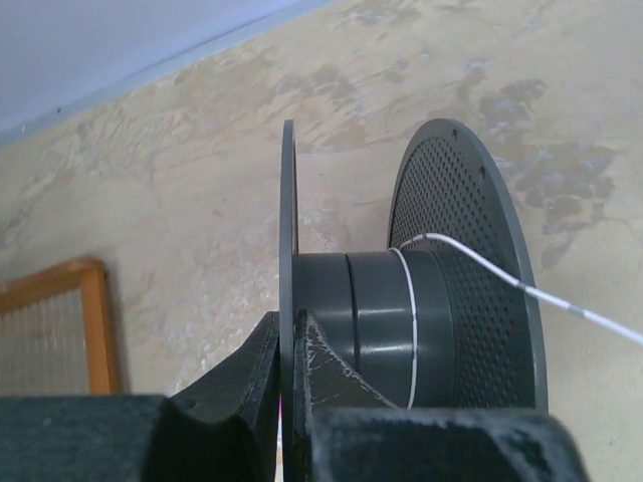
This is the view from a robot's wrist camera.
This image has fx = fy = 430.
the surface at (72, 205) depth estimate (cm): 45
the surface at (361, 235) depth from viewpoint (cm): 38
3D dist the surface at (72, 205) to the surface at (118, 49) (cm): 18
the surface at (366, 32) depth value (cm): 44
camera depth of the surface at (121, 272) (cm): 42
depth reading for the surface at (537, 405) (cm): 11
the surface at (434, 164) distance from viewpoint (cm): 19
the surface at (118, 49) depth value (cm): 48
